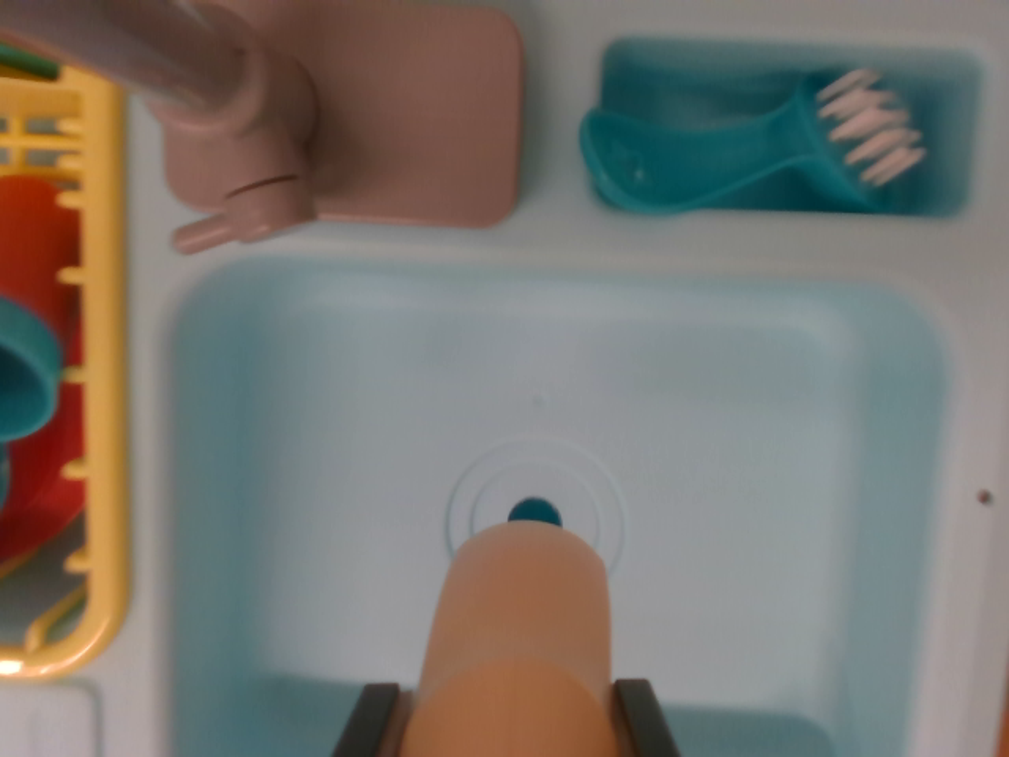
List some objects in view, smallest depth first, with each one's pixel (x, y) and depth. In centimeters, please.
brown toy faucet: [275, 115], 19.4 cm
yellow dish rack: [67, 131], 23.7 cm
teal scrub brush: [852, 137], 24.8 cm
red cup: [38, 238], 25.4 cm
red cup: [40, 502], 29.9 cm
light blue toy sink: [751, 466], 30.9 cm

